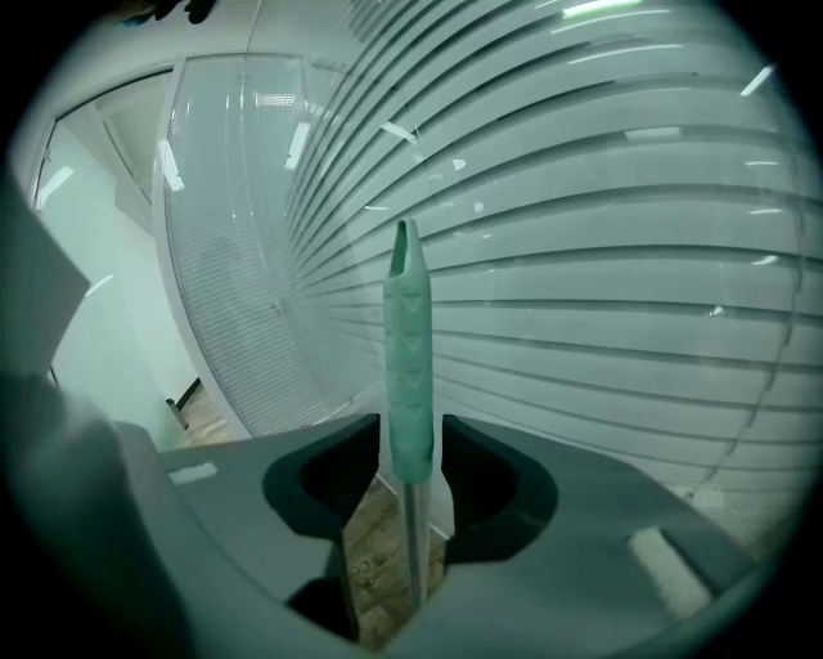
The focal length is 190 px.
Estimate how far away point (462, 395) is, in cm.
14.9
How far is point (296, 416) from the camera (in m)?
0.84
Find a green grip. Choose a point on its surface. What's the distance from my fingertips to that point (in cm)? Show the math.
Where the fingertips would meet: pixel (399, 413), depth ≈ 10.7 cm
Green grip: pixel (406, 287), depth ≈ 8.5 cm
Forward = object depth - fingertip depth = 8.5 - 10.7 = -2.2 cm
Right of the fingertips ≈ 0.5 cm
Down from the fingertips ≈ -6.8 cm
Distance = sqrt(forward^2 + right^2 + down^2) = sqrt((-2.2)^2 + 0.5^2 + (-6.8)^2) = 7.2 cm
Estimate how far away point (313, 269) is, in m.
0.31
